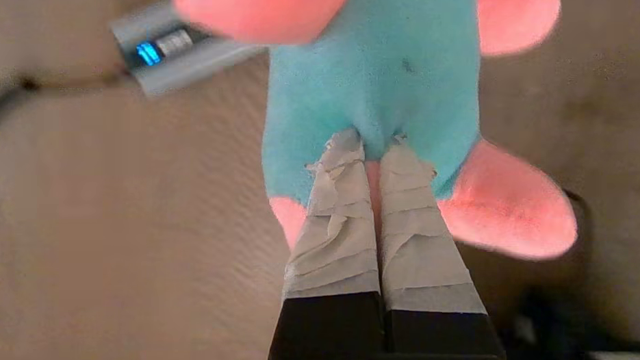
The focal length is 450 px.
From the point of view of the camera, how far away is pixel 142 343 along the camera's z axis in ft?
2.665

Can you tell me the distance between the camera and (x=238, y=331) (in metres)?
0.802

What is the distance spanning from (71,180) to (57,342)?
321mm

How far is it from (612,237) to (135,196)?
0.781 metres

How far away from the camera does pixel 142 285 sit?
77.4 cm

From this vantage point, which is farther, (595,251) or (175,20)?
(595,251)

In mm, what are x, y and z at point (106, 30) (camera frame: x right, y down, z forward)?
(-310, -217, 637)

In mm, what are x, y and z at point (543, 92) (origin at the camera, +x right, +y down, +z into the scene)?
(333, -132, 658)

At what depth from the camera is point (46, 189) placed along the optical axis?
0.719m

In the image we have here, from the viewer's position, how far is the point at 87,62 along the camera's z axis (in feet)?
2.139

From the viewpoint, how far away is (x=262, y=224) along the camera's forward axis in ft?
2.394

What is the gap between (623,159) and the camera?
0.688m

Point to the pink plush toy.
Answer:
(376,70)

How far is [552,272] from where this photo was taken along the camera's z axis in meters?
0.747

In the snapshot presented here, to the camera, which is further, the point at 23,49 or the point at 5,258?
the point at 5,258

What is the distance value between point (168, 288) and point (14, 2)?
49.9 centimetres

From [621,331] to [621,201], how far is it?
246mm
